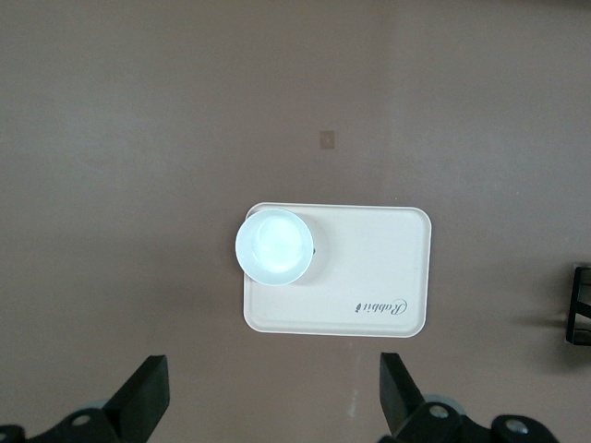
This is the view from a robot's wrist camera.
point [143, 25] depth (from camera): 580 millimetres
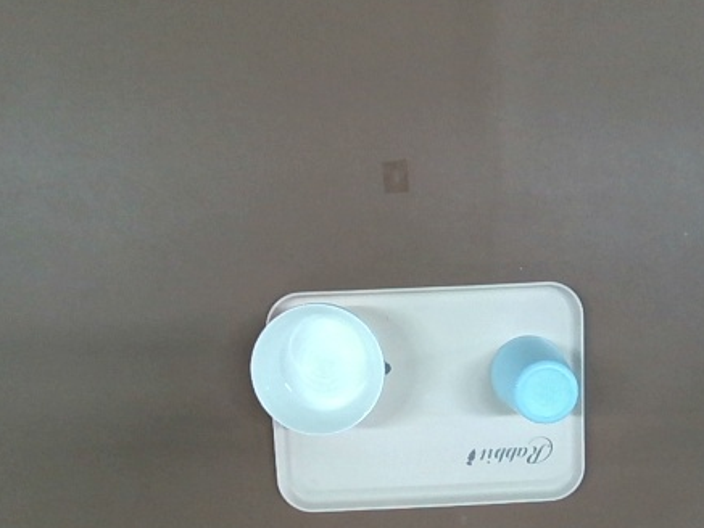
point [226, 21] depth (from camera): 613 millimetres
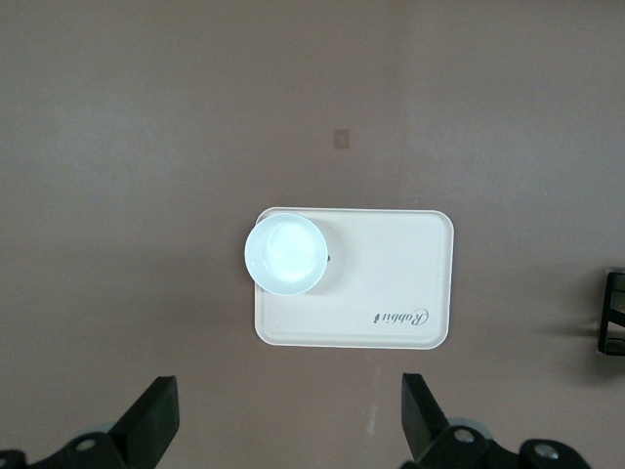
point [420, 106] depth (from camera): 572 millimetres
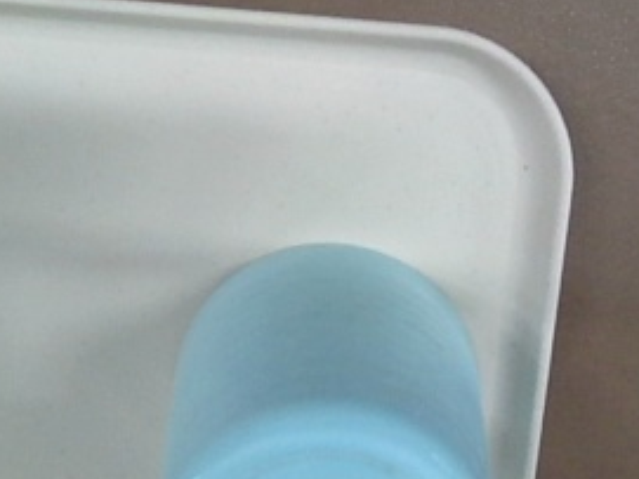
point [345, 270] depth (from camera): 206 millimetres
